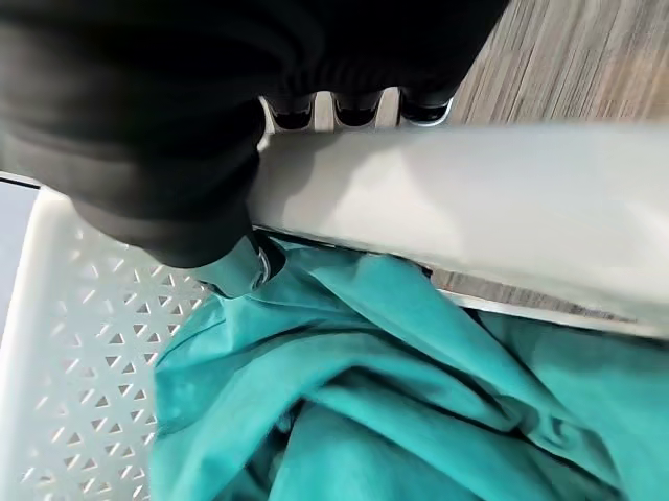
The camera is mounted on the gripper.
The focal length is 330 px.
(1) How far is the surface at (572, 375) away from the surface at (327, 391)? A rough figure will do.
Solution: Approximately 0.07 m.
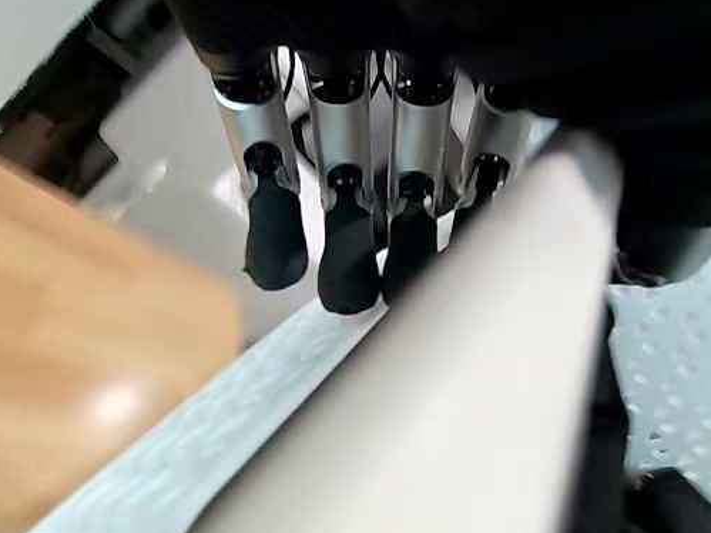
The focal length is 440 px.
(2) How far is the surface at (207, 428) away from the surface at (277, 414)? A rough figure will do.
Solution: Approximately 0.02 m.
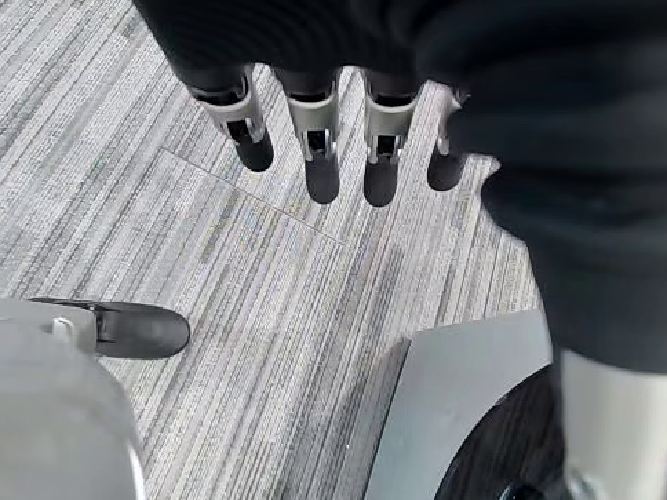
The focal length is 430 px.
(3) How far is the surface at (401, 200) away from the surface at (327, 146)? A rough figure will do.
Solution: Approximately 0.60 m.
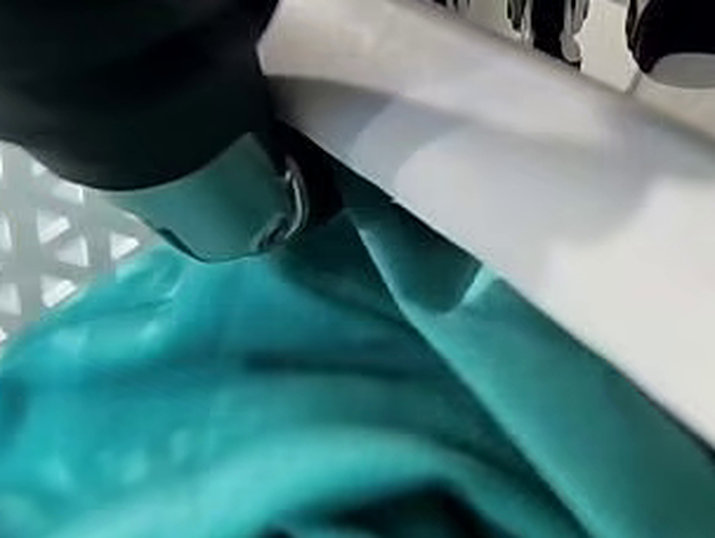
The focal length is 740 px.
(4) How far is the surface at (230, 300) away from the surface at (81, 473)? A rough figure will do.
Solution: Approximately 0.04 m.
